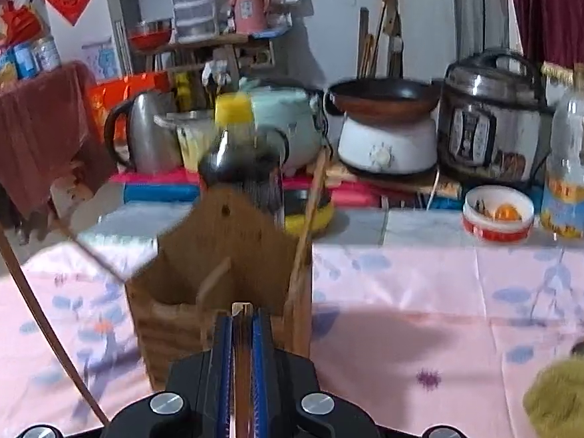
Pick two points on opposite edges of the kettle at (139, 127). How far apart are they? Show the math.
True span ≈ 21.6 cm
Edges: (136, 94), (145, 173)
Span in the image = √((145 - 136)² + (173 - 94)²) = 80 px
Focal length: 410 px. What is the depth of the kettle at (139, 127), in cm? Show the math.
Distance = focal length × true span / span in the image = 410 × 21.6 / 80 = 110.7 cm
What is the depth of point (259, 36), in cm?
188.7
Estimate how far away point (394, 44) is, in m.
1.943
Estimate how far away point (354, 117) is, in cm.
81.4
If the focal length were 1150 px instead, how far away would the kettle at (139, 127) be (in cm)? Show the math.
Distance = focal length × true span / span in the image = 1150 × 21.6 / 80 = 310.5 cm
